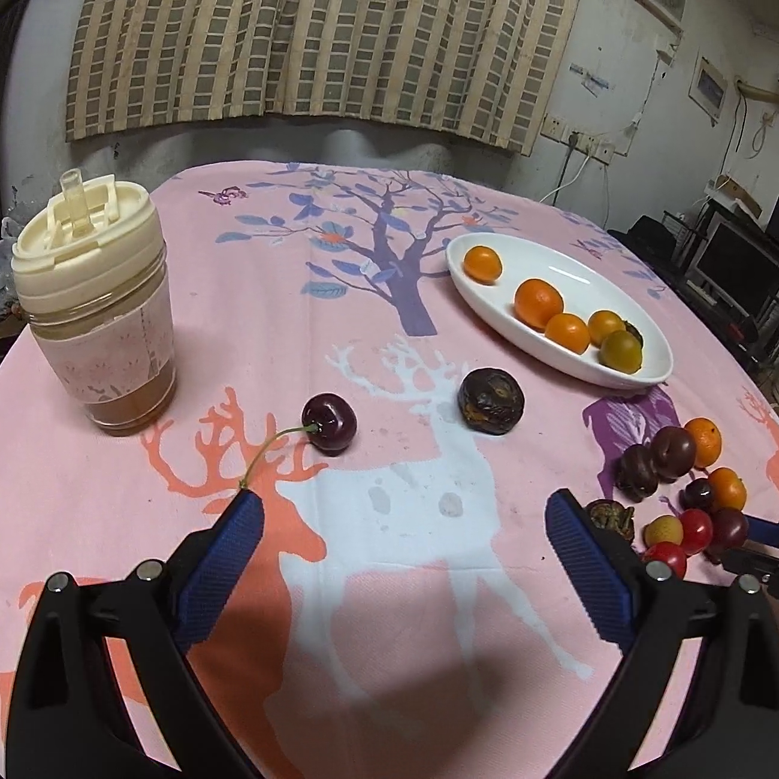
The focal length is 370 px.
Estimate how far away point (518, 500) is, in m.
0.194
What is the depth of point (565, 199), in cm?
114.7
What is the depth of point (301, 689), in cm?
10.5
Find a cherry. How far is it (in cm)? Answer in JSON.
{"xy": [329, 423], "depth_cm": 17.9}
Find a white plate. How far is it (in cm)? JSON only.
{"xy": [535, 348], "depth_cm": 25.8}
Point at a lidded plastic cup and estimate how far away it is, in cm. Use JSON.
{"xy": [94, 306], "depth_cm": 10.8}
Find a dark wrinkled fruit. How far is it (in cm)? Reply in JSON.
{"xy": [491, 401], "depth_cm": 21.6}
